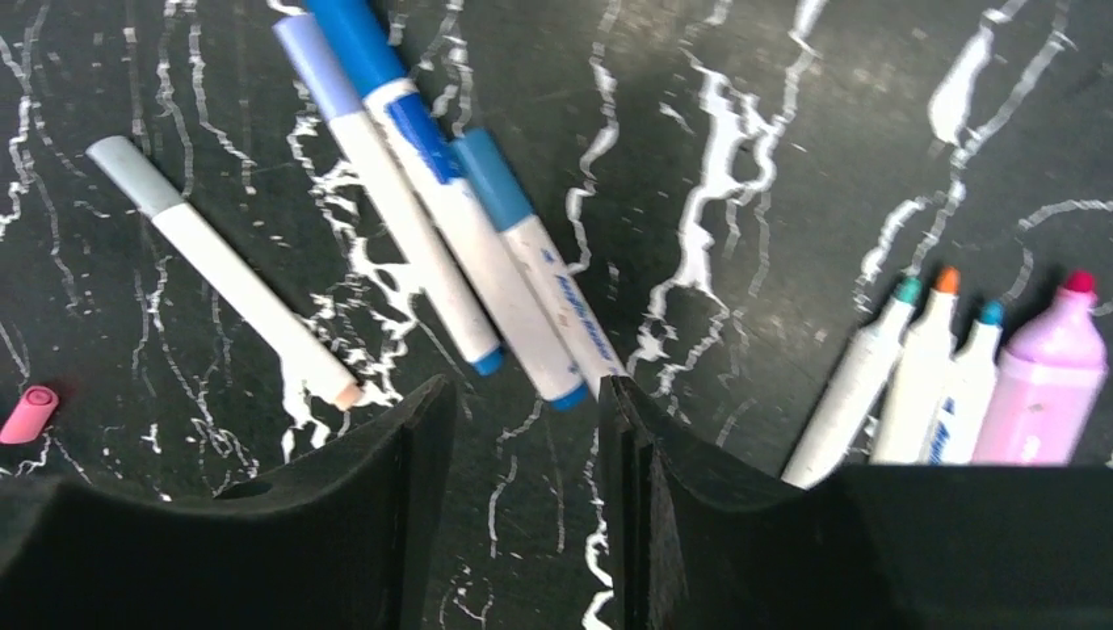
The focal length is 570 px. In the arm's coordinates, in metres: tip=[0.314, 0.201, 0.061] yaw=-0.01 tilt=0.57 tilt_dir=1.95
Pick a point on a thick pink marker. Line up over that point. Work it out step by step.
Thick pink marker: at (36, 406)
Spot straight below the gripper: (554, 336)
Gap right in the image ~ -0.231 m
Gap up in the image ~ -0.054 m
Image right, in the arm's axes = (cos(yaw), sin(yaw)) = (cos(-0.01), sin(-0.01)) = (1.000, -0.010)
Image up, in the arm's axes = (-sin(yaw), cos(yaw)) = (0.010, 1.000)
Move = gap right * image right + gap up * image up = -0.231 * (1.000, -0.010) + (-0.054) * (0.010, 1.000) = (-0.232, -0.052) m
Target = tip + move = (0.314, 0.201) + (-0.232, -0.052) = (0.082, 0.149) m
Distance to move = sqrt((-0.232)**2 + (-0.052)**2) = 0.238 m
Lined up already (within 0.02 m)? 0.238 >= 0.02, so no
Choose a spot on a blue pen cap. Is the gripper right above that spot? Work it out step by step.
Blue pen cap: at (299, 33)
Spot straight below the gripper: (554, 336)
Gap right in the image ~ -0.077 m
Gap up in the image ~ 0.089 m
Image right, in the arm's axes = (cos(yaw), sin(yaw)) = (cos(-0.01), sin(-0.01)) = (1.000, -0.010)
Image up, in the arm's axes = (-sin(yaw), cos(yaw)) = (0.010, 1.000)
Move = gap right * image right + gap up * image up = -0.077 * (1.000, -0.010) + 0.089 * (0.010, 1.000) = (-0.076, 0.090) m
Target = tip + move = (0.314, 0.201) + (-0.076, 0.090) = (0.238, 0.291) m
Distance to move = sqrt((-0.076)**2 + 0.090**2) = 0.118 m
Lined up (within 0.02 m)? 0.118 >= 0.02, so no
